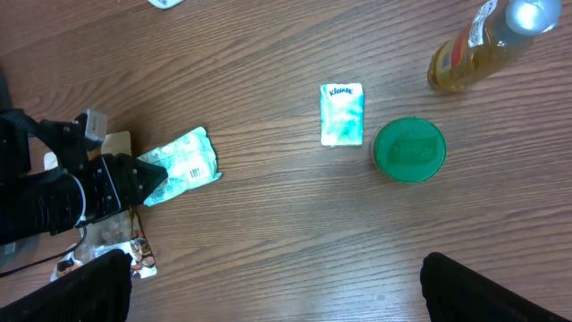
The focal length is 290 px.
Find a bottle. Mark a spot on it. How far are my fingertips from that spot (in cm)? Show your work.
Where the fingertips would meet: at (282, 266), depth ≈ 9.5 cm
Bottle: at (493, 40), depth ≈ 21.4 cm
Forward = object depth − fingertip depth = 21.4 − 9.5 = 11.9 cm
Right of the fingertips ≈ 15.7 cm
Down from the fingertips ≈ -12.4 cm
Distance = √(forward² + right² + down²) = √(11.9² + 15.7² + (-12.4)²) = 23.3 cm
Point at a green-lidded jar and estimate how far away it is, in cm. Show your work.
Pixel: (407, 143)
Edge pixels: (386, 125), (434, 174)
Size in pixels = √((434 − 386)² + (174 − 125)²) = 69 px
True size ≈ 6.6 cm
Distance = focal length × true size ÷ size in pixels = 290 × 6.6 ÷ 69 = 27.7 cm
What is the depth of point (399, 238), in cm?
37.1
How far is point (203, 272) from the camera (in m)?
0.44
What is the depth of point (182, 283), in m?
0.45
